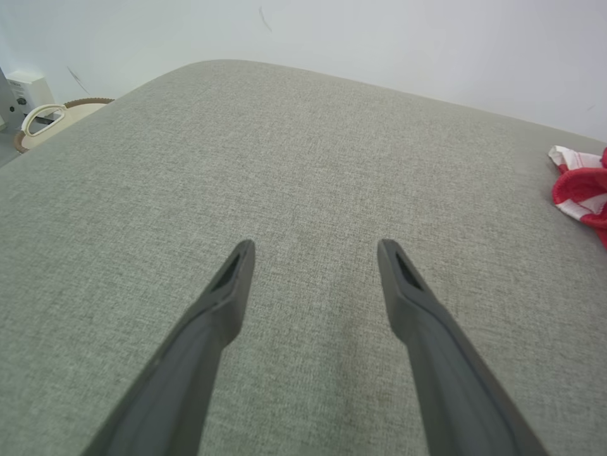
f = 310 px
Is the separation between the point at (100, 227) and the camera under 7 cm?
nope
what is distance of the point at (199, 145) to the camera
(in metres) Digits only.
0.225
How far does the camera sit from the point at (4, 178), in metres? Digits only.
0.200
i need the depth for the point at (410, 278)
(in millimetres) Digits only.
86
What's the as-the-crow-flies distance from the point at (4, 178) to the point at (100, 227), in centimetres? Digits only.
9.7
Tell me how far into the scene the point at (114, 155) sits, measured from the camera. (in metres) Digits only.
0.216
